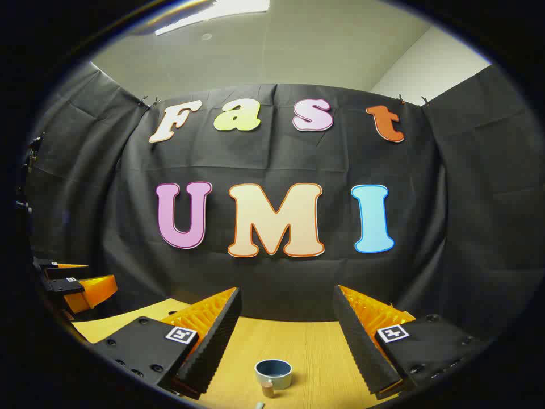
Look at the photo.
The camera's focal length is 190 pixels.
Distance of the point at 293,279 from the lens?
The camera is 24.1 inches from the point at 293,279.

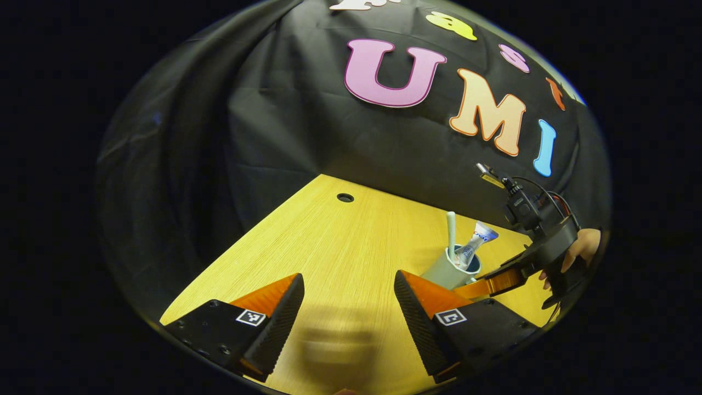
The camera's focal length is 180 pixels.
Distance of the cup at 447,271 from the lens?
The camera is 8.6 inches from the cup at 447,271.

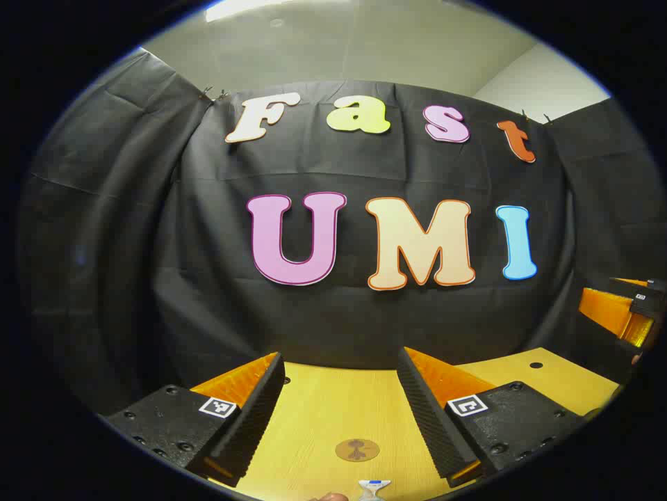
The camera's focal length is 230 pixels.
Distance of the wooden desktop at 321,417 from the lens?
The camera is 14.2 inches from the wooden desktop at 321,417.

